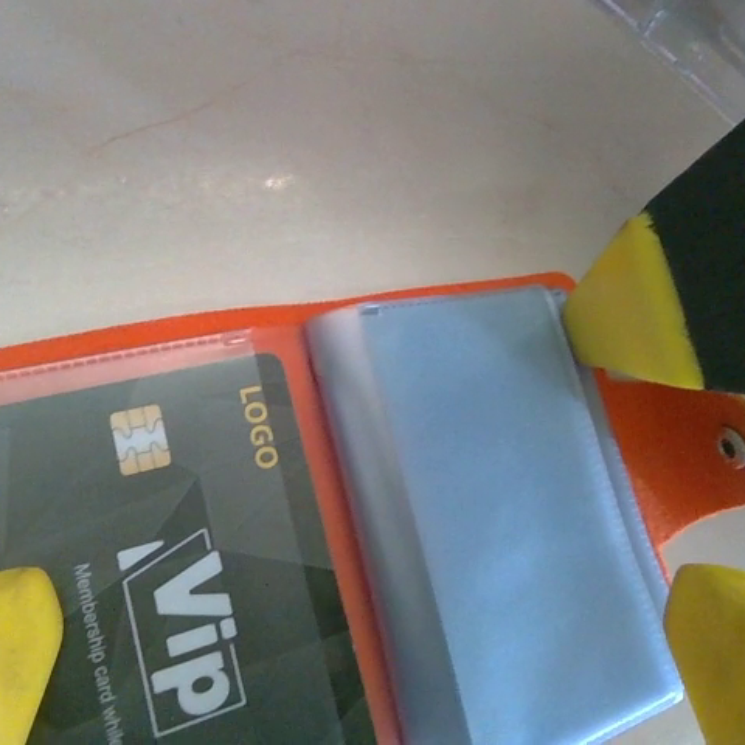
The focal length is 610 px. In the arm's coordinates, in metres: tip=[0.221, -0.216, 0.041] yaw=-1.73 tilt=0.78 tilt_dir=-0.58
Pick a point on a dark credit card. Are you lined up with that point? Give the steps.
Dark credit card: at (157, 492)
Where the gripper would land if lowered vertically: (314, 586)
Error right in the image ~ -0.029 m
Error up in the image ~ 0.017 m
Image right, in the arm's axes = (cos(yaw), sin(yaw)) = (cos(-1.73), sin(-1.73)) = (-0.159, -0.987)
Image up, in the arm's axes = (-sin(yaw), cos(yaw)) = (0.987, -0.159)
Move = error right * image right + error up * image up = -0.029 * (-0.159, -0.987) + 0.017 * (0.987, -0.159) = (0.021, 0.026) m
Goal = tip + move = (0.221, -0.216) + (0.021, 0.026) = (0.242, -0.190) m
Distance to move = sqrt(0.021**2 + 0.026**2) = 0.033 m
Lined up (within 0.02 m)? 0.033 >= 0.02, so no
